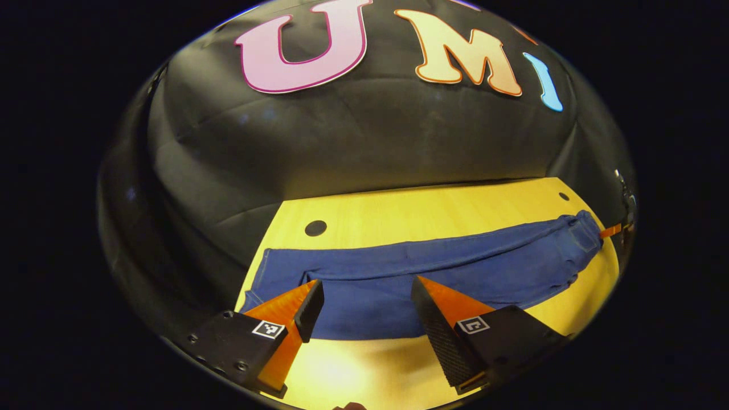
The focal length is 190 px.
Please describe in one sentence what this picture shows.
A fisheye view shows a gripper with two orange and black fingers in front of a folded dark blue garment on a light wooden table, with large colourful letters on a black backdrop behind it.
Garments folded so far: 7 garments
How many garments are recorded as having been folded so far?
7 garments
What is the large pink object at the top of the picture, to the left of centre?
A letter U
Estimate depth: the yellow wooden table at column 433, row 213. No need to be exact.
about 40cm
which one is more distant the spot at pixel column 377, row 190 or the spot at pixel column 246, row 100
the spot at pixel column 377, row 190
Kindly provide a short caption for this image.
Gripper facing a blue garment on a table
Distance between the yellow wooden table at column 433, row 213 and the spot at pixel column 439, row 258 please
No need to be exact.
about 14cm
